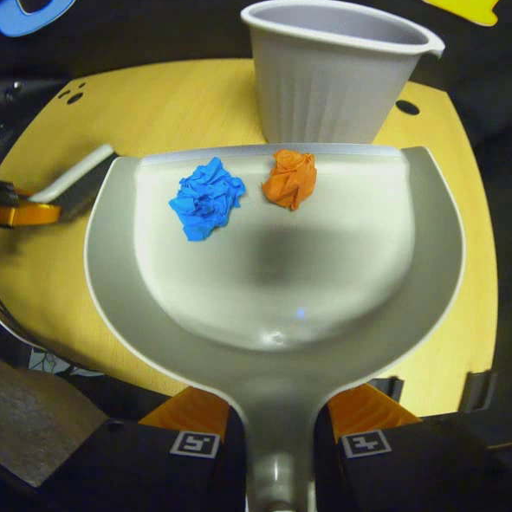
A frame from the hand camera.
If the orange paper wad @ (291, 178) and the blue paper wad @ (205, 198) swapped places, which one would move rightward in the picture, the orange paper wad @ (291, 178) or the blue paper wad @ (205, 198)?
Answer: the blue paper wad
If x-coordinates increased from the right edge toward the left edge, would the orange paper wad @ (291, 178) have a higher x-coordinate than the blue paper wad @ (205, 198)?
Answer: no
